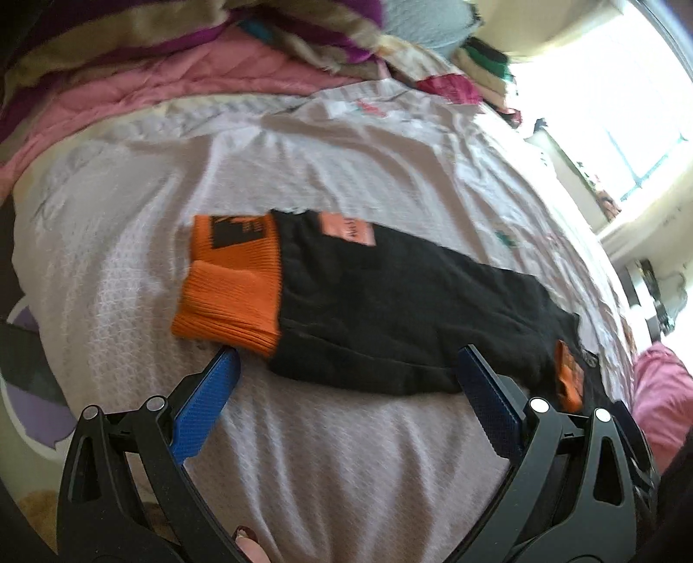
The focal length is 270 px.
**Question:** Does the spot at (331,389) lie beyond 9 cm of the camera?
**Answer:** yep

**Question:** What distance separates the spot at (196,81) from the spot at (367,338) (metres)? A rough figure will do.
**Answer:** 0.33

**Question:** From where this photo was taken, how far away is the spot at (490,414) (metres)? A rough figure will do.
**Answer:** 0.08

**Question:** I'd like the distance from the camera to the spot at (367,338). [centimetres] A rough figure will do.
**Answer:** 15

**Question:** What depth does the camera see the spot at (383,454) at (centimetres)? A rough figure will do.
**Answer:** 12

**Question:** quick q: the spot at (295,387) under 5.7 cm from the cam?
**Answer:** nope

